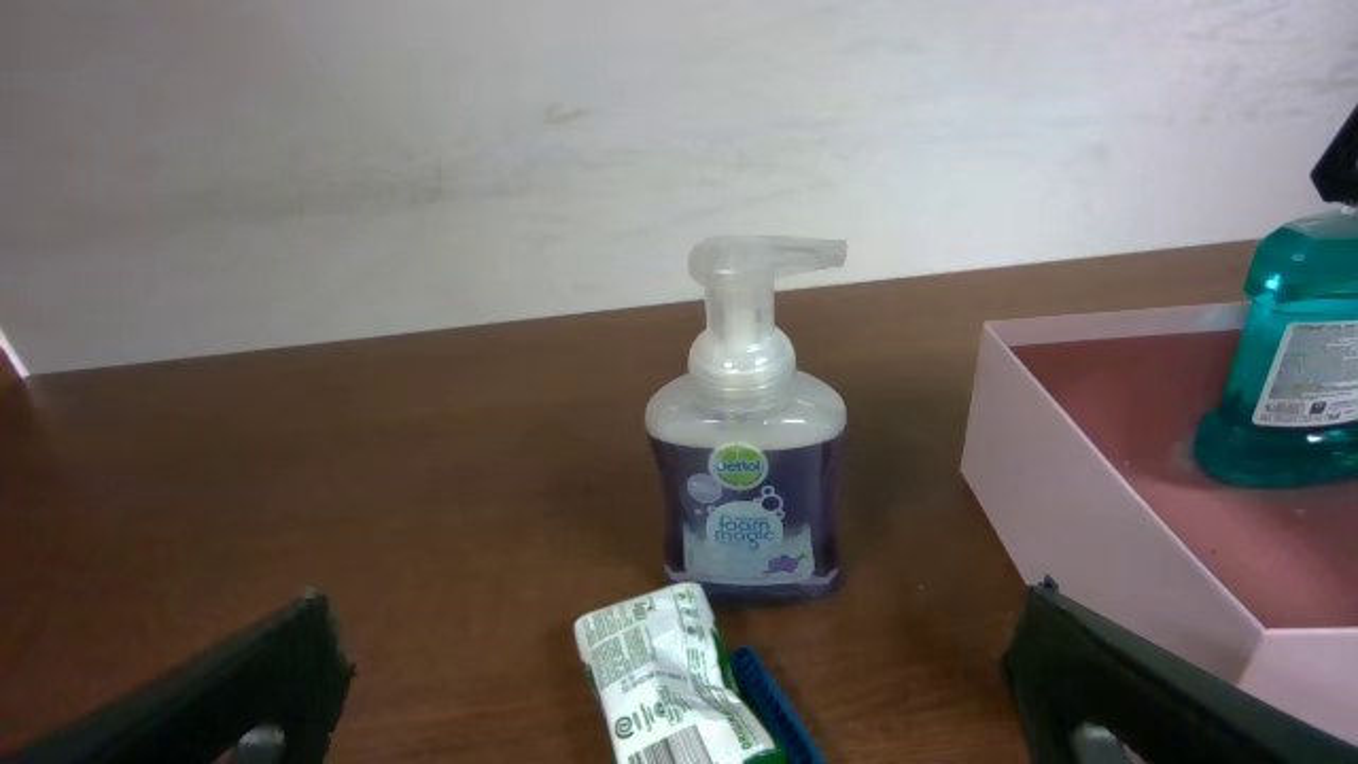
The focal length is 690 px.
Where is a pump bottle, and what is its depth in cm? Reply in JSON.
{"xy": [747, 414], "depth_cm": 26.4}
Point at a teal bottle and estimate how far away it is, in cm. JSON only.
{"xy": [1280, 431], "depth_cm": 31.8}
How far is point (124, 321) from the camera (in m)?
0.601
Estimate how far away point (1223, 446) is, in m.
0.333
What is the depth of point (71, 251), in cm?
56.9
